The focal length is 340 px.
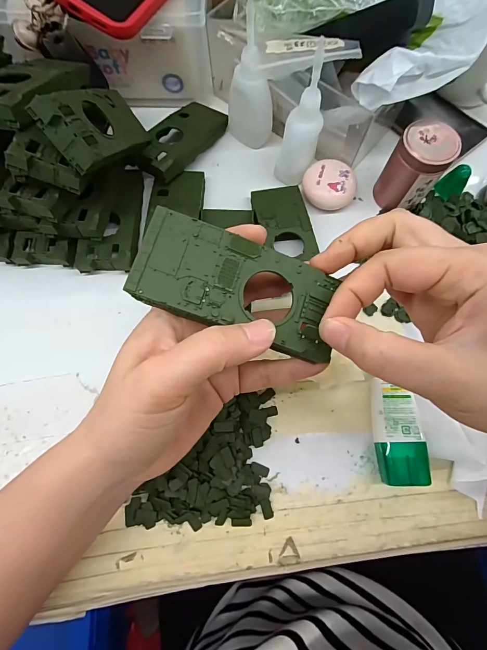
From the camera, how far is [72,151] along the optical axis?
0.731ft

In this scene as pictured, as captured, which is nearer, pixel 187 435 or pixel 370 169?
pixel 187 435

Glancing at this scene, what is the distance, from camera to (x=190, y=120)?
32.3 centimetres

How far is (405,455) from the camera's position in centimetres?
23.1

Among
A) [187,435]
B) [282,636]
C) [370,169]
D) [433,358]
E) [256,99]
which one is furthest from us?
[370,169]

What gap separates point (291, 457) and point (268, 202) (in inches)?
8.43

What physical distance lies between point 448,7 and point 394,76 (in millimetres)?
89

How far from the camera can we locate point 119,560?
0.23 m

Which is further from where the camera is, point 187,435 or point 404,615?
point 404,615

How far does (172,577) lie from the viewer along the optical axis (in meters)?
0.23

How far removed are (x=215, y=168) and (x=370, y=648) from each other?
43.6cm

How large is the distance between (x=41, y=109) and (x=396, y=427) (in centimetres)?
31.1

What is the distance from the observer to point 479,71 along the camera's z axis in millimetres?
321

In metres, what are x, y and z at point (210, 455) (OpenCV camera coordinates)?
(-0.023, 0.090, 0.234)

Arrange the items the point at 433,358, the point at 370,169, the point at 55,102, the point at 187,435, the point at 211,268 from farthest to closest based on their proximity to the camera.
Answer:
1. the point at 370,169
2. the point at 55,102
3. the point at 187,435
4. the point at 211,268
5. the point at 433,358

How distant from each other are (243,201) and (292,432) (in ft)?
0.70

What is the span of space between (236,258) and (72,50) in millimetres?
272

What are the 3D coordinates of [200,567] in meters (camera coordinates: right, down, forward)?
(-0.029, 0.166, 0.231)

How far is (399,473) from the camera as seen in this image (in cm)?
22.9

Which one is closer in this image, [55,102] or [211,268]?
[211,268]

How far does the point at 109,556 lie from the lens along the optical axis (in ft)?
0.75

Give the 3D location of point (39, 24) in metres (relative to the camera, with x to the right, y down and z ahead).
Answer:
(-0.162, -0.238, 0.268)

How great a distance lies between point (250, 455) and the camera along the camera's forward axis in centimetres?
25.1
